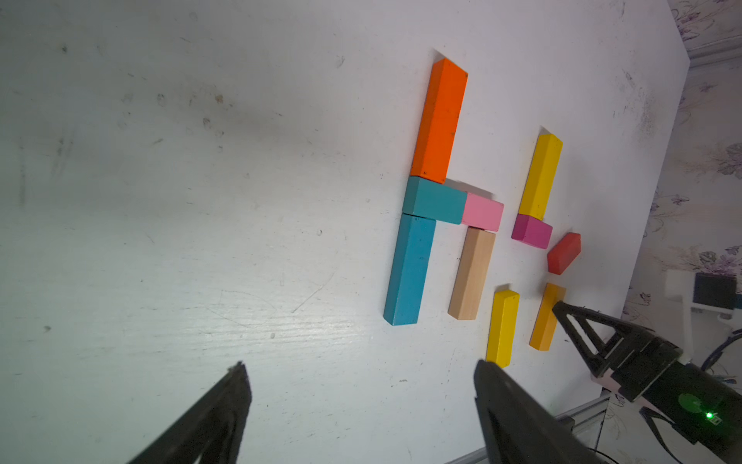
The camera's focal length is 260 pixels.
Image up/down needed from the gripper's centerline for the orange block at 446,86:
up
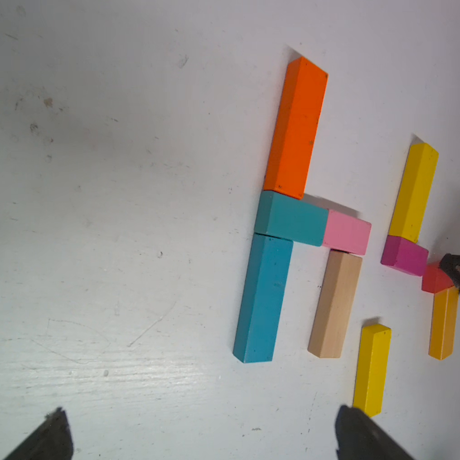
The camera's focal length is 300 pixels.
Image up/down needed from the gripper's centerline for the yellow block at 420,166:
up
